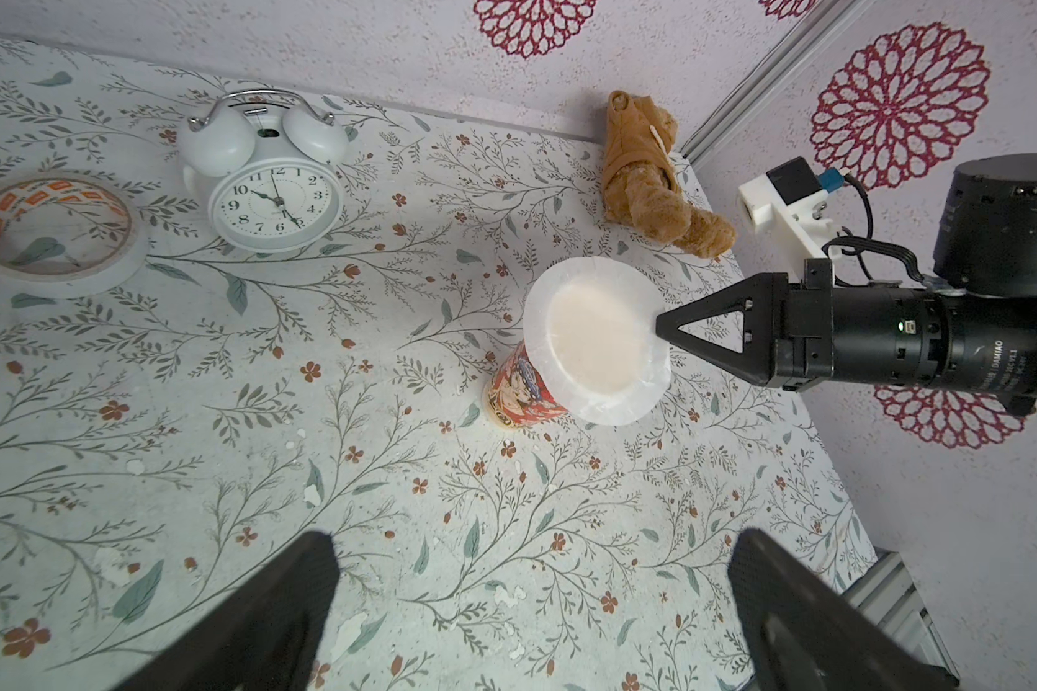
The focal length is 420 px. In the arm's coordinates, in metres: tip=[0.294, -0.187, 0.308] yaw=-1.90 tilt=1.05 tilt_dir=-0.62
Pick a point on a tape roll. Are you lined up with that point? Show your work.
Tape roll: pixel (80, 278)
Going straight down, the gripper lands at: (373, 562)
Gap right in the picture: about -0.236 m
Gap up in the picture: about 0.170 m
Picture right, in the arm's axes = (cos(yaw), sin(yaw)) = (cos(-1.90), sin(-1.90)) = (-0.323, -0.946)
Picture up, in the arm's axes = (-sin(yaw), cos(yaw)) = (0.946, -0.323)
Move = gap right * picture right + gap up * picture up = -0.236 * (-0.323, -0.946) + 0.170 * (0.946, -0.323) = (0.237, 0.168) m
New position = tip + move = (0.294, -0.187) + (0.237, 0.168) = (0.531, -0.019) m
Length of the move = sqrt(0.237^2 + 0.168^2) = 0.291 m
Lined up (within 0.02 m)? 0.291 >= 0.02, so no
